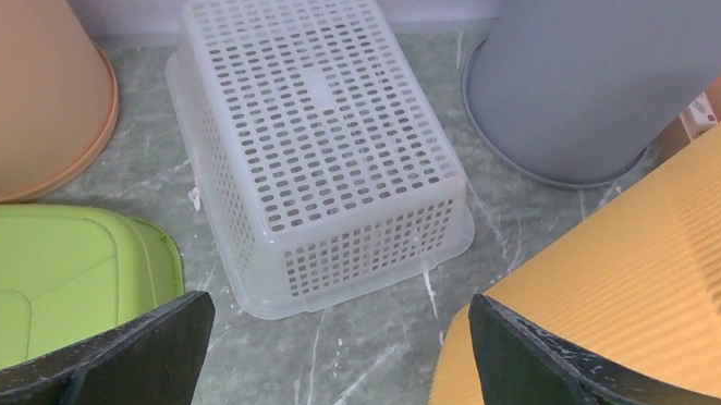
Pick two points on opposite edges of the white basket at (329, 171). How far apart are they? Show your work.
True size ≈ 25.3 cm
Edge pixels: (195, 175), (425, 98)
Size in the image = √((425 - 195)² + (175 - 98)²) = 243 px
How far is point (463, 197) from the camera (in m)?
0.439
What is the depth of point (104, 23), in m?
0.543
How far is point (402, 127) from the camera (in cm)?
43.4
